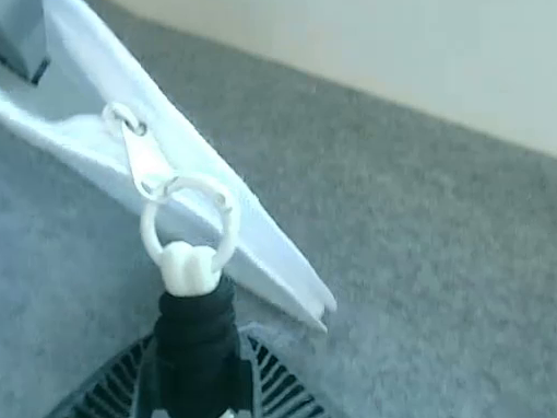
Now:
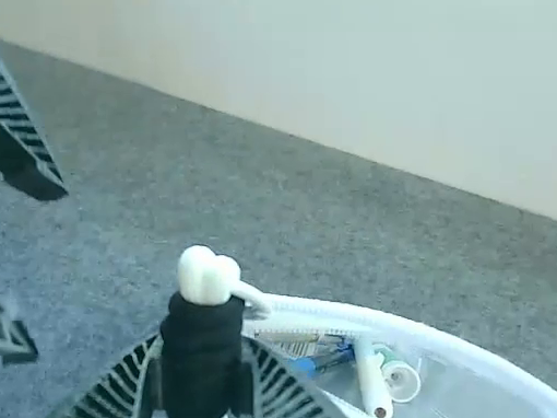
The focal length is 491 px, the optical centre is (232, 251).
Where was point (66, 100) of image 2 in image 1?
[191, 77]
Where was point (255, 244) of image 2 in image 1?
[412, 277]
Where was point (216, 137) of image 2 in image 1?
[365, 127]
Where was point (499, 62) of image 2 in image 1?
out of view
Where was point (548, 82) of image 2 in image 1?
out of view
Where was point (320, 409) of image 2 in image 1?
on the gripper
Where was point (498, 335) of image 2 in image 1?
out of view
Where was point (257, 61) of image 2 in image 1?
[427, 31]
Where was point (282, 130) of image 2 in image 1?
[450, 120]
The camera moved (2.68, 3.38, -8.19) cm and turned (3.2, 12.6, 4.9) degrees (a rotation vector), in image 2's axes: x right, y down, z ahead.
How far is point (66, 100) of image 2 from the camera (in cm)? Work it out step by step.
Match in image 1: (191, 77)
Lens distortion: small
With the camera's turn undone = (191, 77) rotated by (-3.2, -12.6, -4.9) degrees = (66, 109)
Parallax in y = 109 − 100 = 9 px, too small to triangulate
Depth by eye ≈ 54.8 cm
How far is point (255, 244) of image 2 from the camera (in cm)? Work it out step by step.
Match in image 1: (412, 277)
Lens distortion: small
With the camera's turn undone = (412, 277) rotated by (-3.2, -12.6, -4.9) degrees = (300, 292)
Parallax in y = 292 − 244 = 48 px
Pixels from centre = 292 − 251 = 41 px
Depth = (focal length × move down − pixels from centre × move ahead) ÷ parallax = (491 × 3.38 − 41 × (-8.19)) ÷ 48 = (1659.58 − (-335.79)) ÷ 48 = 1995.37 ÷ 48 = 41.6 cm
